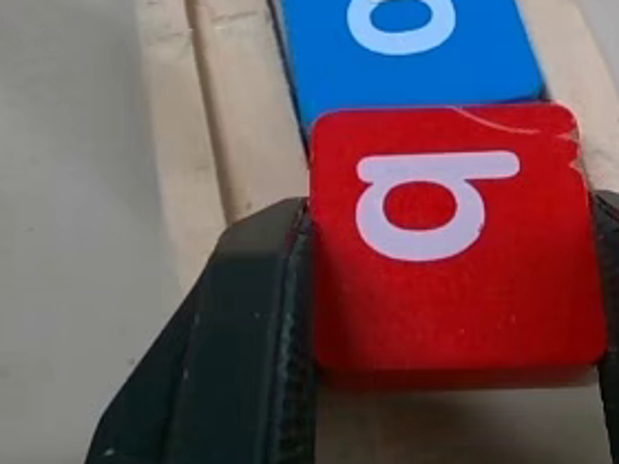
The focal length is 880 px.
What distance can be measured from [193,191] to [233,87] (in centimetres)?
1.6

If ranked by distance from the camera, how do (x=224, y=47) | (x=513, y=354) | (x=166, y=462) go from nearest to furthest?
(x=166, y=462), (x=513, y=354), (x=224, y=47)

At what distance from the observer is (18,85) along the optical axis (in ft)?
0.409

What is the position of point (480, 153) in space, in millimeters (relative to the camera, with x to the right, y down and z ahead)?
(19, -9, 97)

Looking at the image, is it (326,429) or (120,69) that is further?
(120,69)

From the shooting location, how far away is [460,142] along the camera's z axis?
0.320 feet

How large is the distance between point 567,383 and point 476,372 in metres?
0.010

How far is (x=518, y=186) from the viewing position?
94 millimetres

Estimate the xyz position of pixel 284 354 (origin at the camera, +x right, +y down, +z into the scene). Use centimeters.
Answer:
(-0.2, 0.9, 6.9)

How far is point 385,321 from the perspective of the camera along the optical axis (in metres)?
0.089

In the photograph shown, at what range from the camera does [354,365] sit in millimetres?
88

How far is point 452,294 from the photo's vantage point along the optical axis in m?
0.090

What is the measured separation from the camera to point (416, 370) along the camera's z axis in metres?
0.087

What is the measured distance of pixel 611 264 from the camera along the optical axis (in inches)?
3.37

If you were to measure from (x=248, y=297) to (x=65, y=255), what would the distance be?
46 millimetres

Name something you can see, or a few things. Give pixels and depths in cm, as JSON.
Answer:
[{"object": "wooden tray", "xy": [180, 23], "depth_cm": 11.5}]

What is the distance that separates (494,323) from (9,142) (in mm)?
71

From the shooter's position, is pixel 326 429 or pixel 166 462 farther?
pixel 326 429
